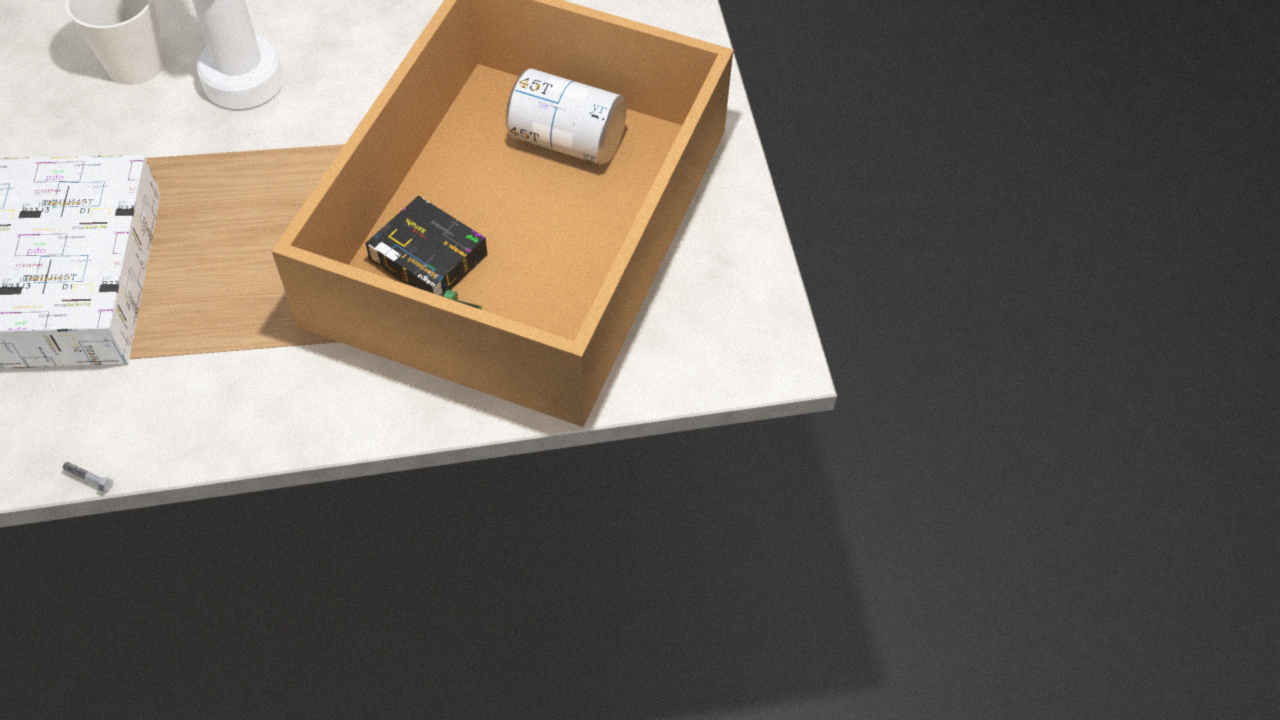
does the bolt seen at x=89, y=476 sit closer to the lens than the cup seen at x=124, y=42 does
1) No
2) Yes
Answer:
2
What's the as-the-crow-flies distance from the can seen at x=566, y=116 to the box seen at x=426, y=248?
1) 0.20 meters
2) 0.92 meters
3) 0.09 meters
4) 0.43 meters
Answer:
1
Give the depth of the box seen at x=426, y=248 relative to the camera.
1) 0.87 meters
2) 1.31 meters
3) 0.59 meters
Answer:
2
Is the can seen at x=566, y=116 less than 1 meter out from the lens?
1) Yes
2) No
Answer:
2
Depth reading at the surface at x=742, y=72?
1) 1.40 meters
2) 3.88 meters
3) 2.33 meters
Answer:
3
